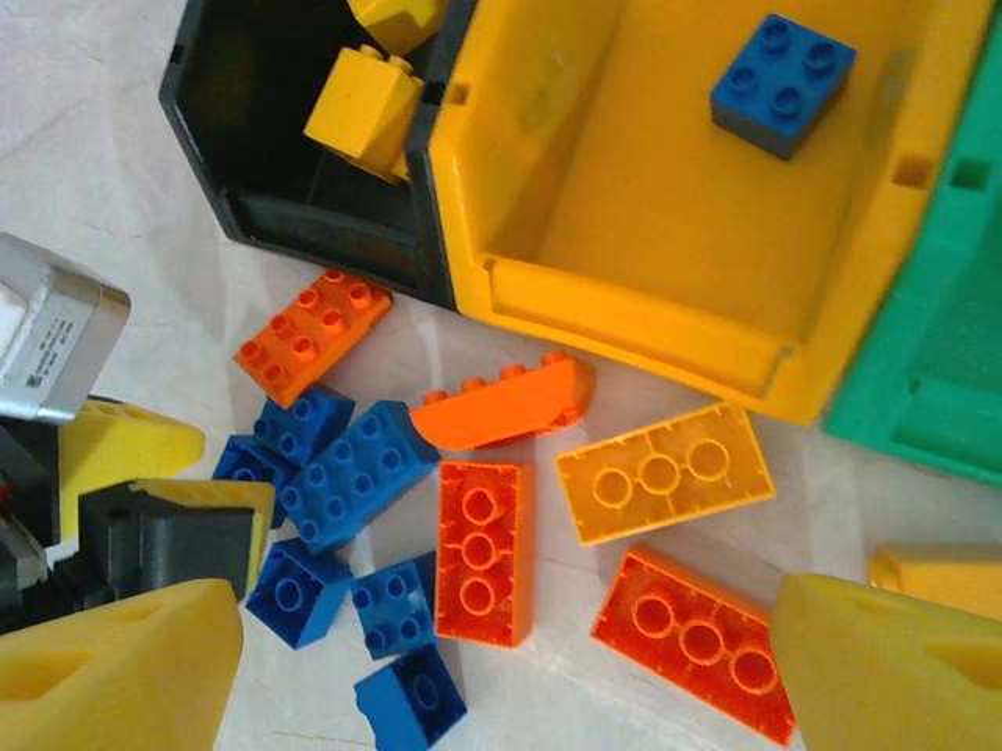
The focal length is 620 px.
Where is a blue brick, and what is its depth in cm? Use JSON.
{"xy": [783, 86], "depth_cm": 18.9}
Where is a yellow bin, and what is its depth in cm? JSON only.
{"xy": [627, 204], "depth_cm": 22.8}
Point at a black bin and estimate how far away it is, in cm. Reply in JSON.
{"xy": [196, 147], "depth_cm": 23.2}
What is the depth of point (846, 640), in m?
0.075
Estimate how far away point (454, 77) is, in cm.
17.2
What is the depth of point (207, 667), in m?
0.084
